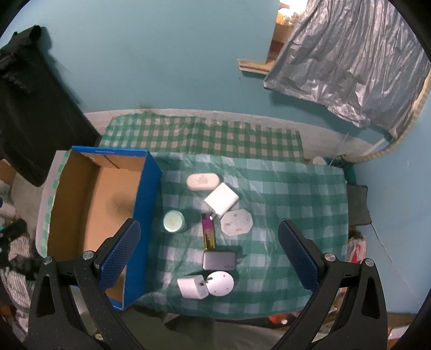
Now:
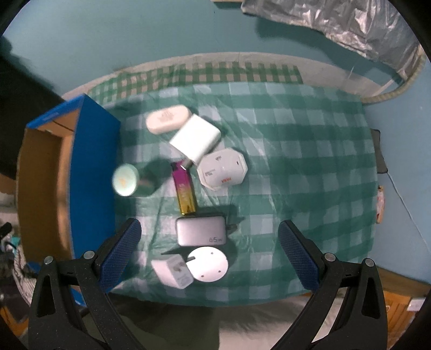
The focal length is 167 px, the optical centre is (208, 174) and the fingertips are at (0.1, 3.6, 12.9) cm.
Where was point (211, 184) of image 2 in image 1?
[229, 231]
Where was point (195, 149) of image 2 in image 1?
[221, 207]
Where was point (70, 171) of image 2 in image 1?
[134, 208]
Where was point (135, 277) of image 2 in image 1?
[157, 291]
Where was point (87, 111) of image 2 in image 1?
[149, 164]
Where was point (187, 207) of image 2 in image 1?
[209, 244]
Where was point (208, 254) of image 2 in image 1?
[221, 276]
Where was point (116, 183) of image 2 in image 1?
[166, 222]
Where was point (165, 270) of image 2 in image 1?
[191, 284]
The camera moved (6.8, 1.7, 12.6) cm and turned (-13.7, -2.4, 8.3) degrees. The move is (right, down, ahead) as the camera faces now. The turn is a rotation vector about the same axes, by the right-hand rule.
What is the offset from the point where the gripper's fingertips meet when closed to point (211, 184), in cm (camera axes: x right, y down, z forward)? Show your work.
Match in image 1: (229, 231)
Lens distortion: too large to triangulate
Estimated depth ≈ 24.8 cm
Right of the camera = (x - centre x) · depth / focal length = (211 - 208) · 24.8 / 167 = 0.4 cm
Down from the camera = (y - centre y) · depth / focal length = (184 - 174) · 24.8 / 167 = 1.5 cm
From the fingertips = (right, down, depth) - fingertips = (0.4, 1.5, 24.8) - (0.1, 3.6, 12.9) = (0.3, -2.1, 11.9) cm
Would closing now pinch that exact spot? no
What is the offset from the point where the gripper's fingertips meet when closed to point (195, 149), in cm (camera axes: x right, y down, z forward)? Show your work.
Match in image 1: (221, 207)
Lens distortion: small
With the camera's turn undone = (221, 207) rotated by (13.7, 2.4, -8.3) degrees = (230, 164)
Disparity in x = 230 - 195 = 35 px
Pixels from centre = 230 - 208 = 22 px
Depth = (focal length · move right - pixels from centre · move ahead) / disparity = (167 · 6.8 - 22 · 12.6) / 35 = (1135.6 - 277.2) / 35 = 858.4 / 35 = 24.5 cm
Right of the camera = (x - centre x) · depth / focal length = (195 - 208) · 24.5 / 167 = -1.9 cm
Down from the camera = (y - centre y) · depth / focal length = (149 - 174) · 24.5 / 167 = -3.7 cm
From the fingertips = (right, down, depth) - fingertips = (-1.9, -3.7, 24.5) - (0.1, 3.6, 12.9) = (-2.0, -7.3, 11.6) cm
Would closing now pinch that exact spot? no
